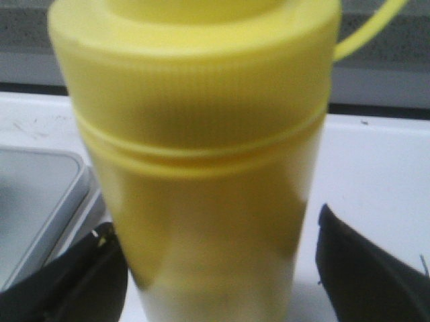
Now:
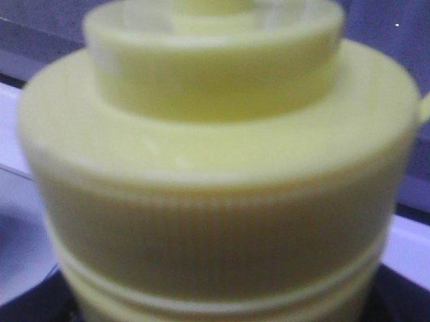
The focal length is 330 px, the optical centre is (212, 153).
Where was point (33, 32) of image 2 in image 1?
out of view
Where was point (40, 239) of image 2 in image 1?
[25, 198]
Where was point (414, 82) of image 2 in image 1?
out of view
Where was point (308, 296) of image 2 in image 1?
on the gripper
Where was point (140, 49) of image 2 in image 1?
out of view
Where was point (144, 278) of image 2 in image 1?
on the gripper
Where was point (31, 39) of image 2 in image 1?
out of view
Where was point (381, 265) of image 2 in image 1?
on the gripper
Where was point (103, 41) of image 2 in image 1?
out of view
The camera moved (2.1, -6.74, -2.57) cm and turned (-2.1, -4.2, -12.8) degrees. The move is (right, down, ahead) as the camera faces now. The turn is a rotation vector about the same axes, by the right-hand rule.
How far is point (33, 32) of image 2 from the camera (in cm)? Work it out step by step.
Match in image 1: out of view, so can't triangulate
Estimated depth ≈ 35.9 cm
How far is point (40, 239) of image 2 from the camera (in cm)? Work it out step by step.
Match in image 1: (25, 198)
Lens distortion: small
Without the rotation = (25, 198) rotated by (2.1, 4.2, 12.8) degrees = (52, 146)
Shift in y = 146 − 239 = -93 px
Pixels from centre = 146 − 153 = -7 px
Depth = (focal length × move down − pixels from centre × move ahead) / shift = (330 × (-6.74) − (-7) × (-2.57)) / (-93) = (-2224.2 − 17.99) / (-93) = -2242.19 / (-93) = 24.1 cm
